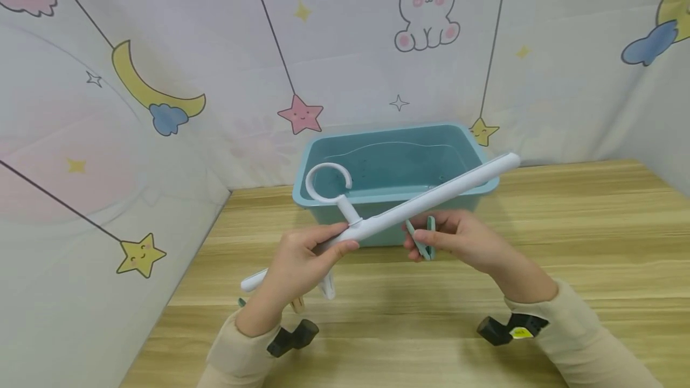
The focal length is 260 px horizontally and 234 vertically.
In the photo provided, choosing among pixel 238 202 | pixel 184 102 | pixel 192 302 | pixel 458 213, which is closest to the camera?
pixel 458 213

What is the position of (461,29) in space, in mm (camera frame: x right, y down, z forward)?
(196, -321, 465)

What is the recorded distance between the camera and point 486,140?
62.5cm

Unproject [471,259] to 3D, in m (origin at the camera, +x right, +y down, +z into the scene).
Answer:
(0.135, 0.081, 0.292)

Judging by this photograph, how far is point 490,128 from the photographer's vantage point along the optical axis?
23.90 inches

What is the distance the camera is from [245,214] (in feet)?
2.166

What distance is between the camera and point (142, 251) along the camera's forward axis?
471mm

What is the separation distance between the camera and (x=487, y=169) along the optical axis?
274 millimetres

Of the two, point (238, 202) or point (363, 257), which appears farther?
point (238, 202)

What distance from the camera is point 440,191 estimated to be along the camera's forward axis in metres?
0.283

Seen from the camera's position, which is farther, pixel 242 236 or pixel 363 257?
pixel 242 236

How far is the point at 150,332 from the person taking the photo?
0.458 metres

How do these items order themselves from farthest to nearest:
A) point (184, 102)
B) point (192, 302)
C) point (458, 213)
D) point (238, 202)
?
point (238, 202)
point (184, 102)
point (192, 302)
point (458, 213)

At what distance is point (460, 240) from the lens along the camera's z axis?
0.289m

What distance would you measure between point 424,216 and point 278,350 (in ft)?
0.779

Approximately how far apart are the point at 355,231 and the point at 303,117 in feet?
1.301

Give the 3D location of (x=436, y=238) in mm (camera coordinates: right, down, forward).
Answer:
(97, 56, 294)

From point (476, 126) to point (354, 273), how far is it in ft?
1.482

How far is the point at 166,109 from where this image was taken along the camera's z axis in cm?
55.8

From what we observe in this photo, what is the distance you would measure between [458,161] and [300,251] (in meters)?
0.421

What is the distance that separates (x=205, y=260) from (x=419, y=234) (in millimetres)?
484

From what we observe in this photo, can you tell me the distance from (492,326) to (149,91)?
0.733m

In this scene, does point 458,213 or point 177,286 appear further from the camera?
point 177,286
